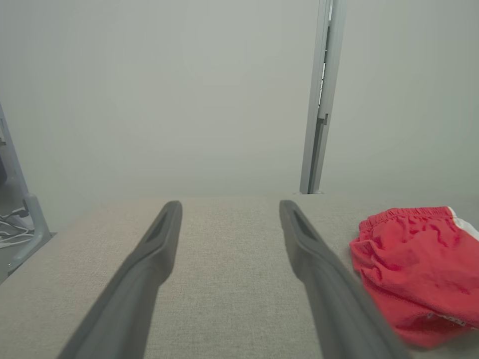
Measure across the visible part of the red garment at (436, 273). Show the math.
True span ≈ 15.1 cm
Opposite edges: (391, 208), (473, 327)
Span in the image = √((473 - 391)² + (327 - 208)²) = 145 px
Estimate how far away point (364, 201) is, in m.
0.493
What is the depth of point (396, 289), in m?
0.220
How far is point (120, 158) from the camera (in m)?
0.819
